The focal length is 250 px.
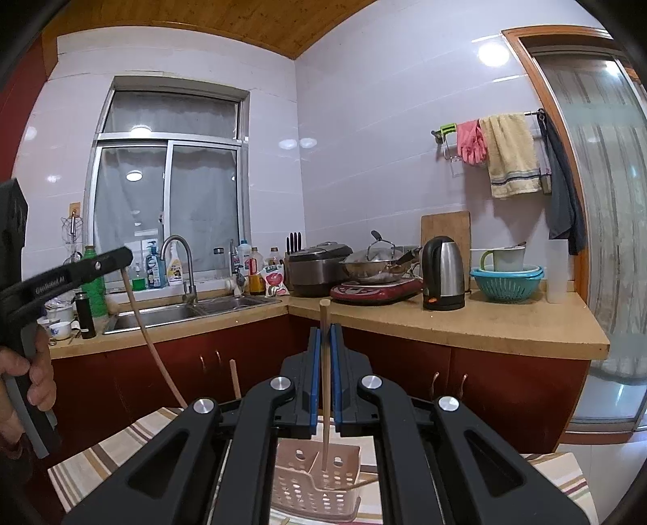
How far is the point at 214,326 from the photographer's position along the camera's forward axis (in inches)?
33.21

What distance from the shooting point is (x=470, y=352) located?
0.503 metres

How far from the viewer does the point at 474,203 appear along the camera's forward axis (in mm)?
937

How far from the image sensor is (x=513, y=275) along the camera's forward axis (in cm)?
61.3

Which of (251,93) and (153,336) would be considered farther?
(251,93)

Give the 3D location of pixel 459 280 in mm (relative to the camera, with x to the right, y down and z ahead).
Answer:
(431, 25, 711)

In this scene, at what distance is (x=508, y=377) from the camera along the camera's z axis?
0.426 m

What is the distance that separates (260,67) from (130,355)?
7.409ft

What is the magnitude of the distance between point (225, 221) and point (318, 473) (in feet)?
5.435

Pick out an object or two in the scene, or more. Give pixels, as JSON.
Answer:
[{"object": "striped cloth", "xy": [121, 444]}]

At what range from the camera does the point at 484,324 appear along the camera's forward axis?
1.739 feet

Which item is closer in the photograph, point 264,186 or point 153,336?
point 153,336

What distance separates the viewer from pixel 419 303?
85.9cm

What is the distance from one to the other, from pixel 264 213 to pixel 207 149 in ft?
2.252

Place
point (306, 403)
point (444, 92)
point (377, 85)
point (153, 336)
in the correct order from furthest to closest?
point (377, 85) > point (444, 92) > point (153, 336) > point (306, 403)

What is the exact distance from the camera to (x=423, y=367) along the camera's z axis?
1.971 feet

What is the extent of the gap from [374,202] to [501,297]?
88.7 centimetres

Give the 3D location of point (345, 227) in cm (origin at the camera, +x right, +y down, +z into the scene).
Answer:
(13.5, -28.5, 154.7)
